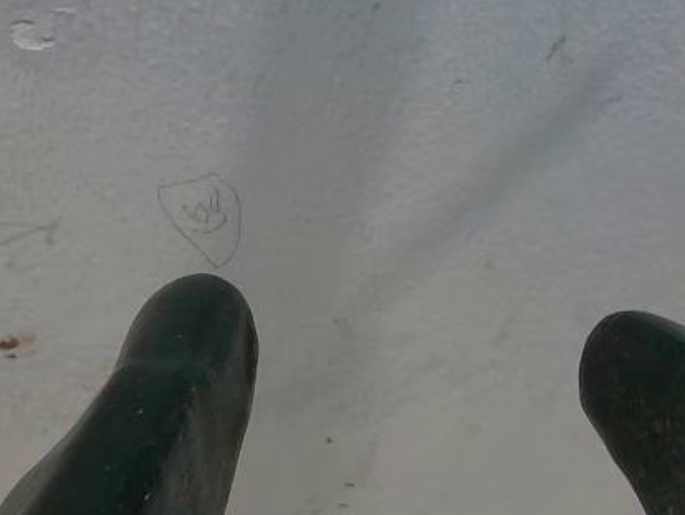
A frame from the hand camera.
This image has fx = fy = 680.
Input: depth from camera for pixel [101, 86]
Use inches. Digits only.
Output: 10.2
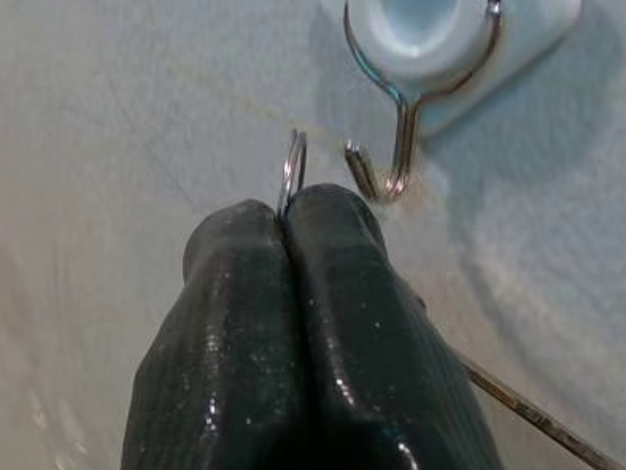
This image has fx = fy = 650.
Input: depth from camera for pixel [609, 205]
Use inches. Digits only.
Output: 4.4
